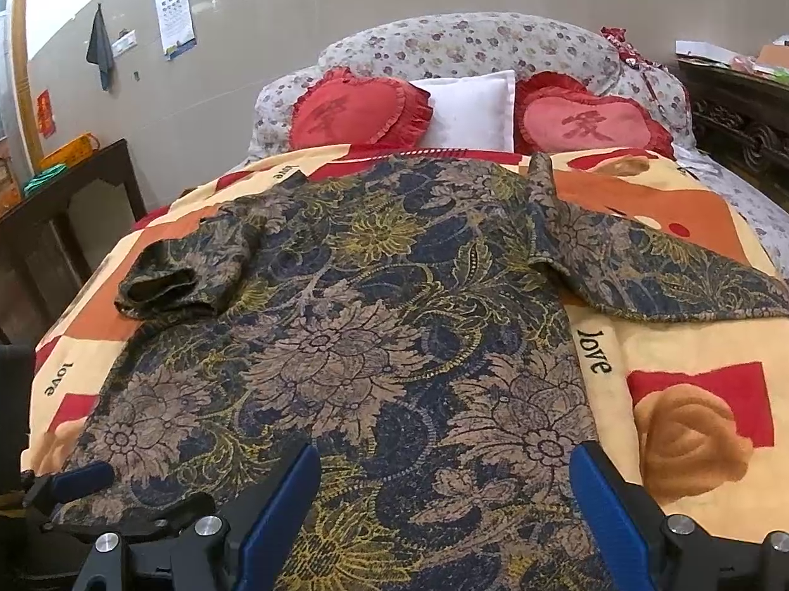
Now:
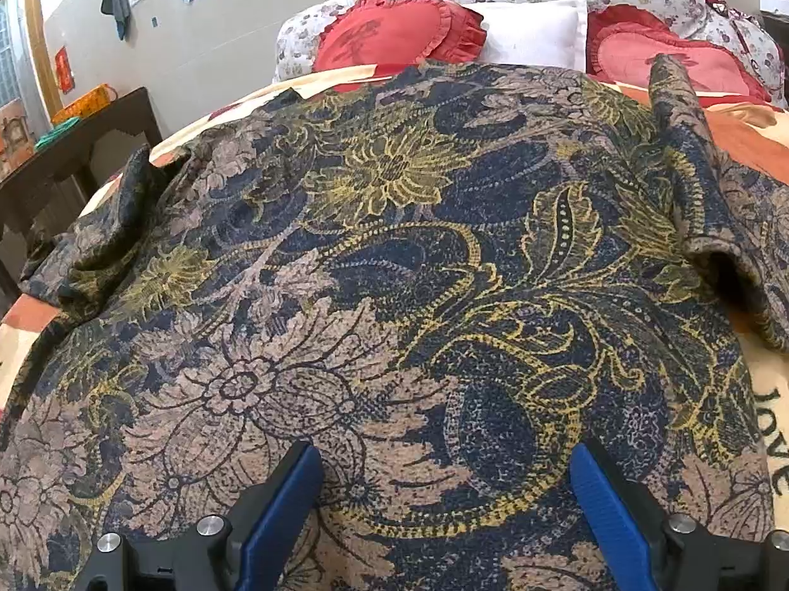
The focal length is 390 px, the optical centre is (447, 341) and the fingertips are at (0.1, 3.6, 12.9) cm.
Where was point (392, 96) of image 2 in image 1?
[375, 185]
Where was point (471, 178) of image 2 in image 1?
[426, 239]
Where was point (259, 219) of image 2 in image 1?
[301, 262]
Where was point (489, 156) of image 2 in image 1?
[435, 226]
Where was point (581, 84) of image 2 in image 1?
[491, 171]
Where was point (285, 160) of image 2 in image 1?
[310, 226]
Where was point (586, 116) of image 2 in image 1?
[491, 195]
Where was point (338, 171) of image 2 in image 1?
[348, 235]
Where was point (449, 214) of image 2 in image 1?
[415, 258]
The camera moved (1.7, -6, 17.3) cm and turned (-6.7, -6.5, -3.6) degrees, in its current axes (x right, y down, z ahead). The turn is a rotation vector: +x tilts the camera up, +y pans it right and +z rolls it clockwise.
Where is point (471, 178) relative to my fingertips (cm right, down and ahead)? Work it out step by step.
Match in image 1: (426, 239)
Lens distortion: too large to triangulate
Depth ≈ 19.1 cm
Right of the camera ≈ 1.3 cm
Down from the camera ≈ -8.5 cm
Offset = (right, down, depth) - fingertips = (1.3, -8.5, 19.1) - (0.1, 3.6, 12.9) = (1.2, -12.1, 6.2) cm
Between the fingers? no
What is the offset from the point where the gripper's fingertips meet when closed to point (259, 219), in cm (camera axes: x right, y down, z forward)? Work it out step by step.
Match in image 1: (301, 262)
Lens distortion: too large to triangulate
Depth ≈ 22.3 cm
Right of the camera ≈ -12.2 cm
Down from the camera ≈ -8.0 cm
Offset = (right, down, depth) - fingertips = (-12.2, -8.0, 22.3) - (0.1, 3.6, 12.9) = (-12.3, -11.6, 9.4) cm
Between the fingers? no
